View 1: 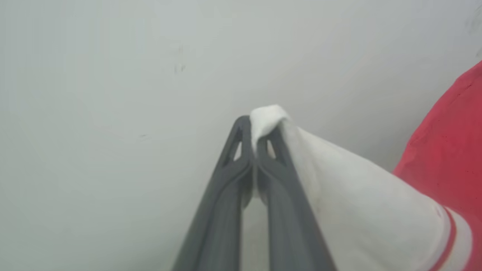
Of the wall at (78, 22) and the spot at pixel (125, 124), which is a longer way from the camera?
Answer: The spot at pixel (125, 124).
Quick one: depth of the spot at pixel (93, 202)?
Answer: 58.0 centimeters.
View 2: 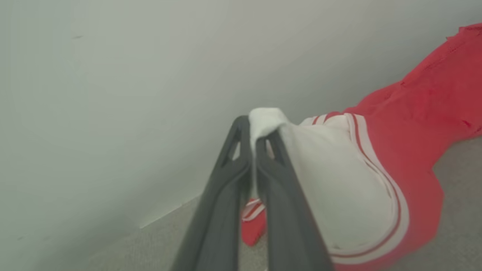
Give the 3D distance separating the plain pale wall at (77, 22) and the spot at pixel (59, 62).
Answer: 5.8 centimeters.
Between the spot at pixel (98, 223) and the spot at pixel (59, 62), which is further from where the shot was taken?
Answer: The spot at pixel (98, 223).
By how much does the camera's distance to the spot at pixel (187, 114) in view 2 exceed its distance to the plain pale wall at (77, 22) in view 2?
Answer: 10.7 centimeters.
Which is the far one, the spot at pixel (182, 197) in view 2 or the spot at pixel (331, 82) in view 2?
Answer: The spot at pixel (182, 197) in view 2.
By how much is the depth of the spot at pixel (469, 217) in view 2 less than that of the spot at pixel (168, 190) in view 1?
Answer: 38.6 centimeters.
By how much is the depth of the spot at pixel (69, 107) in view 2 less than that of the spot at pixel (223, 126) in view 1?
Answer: 17.6 centimeters.
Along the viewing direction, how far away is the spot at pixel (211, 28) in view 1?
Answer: 48.3 centimeters.
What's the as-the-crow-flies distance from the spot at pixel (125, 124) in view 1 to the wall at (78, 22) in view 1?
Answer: 18.9 centimeters.
